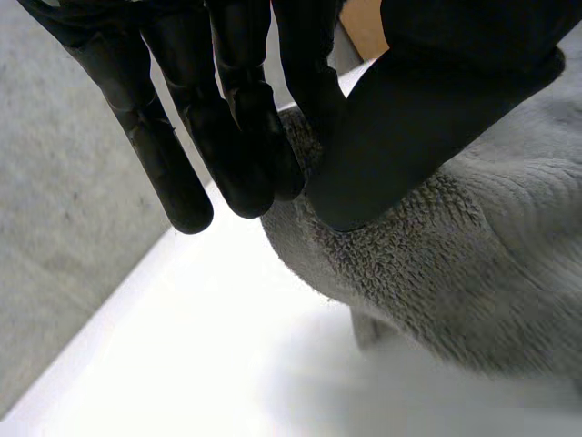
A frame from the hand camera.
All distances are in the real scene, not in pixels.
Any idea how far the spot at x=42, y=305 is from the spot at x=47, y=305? 0.8 cm.
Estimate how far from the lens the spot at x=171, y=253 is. 61.3 cm.
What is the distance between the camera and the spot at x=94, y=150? 68.0 cm.
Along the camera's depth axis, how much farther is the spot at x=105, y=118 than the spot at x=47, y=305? 10.2 cm.
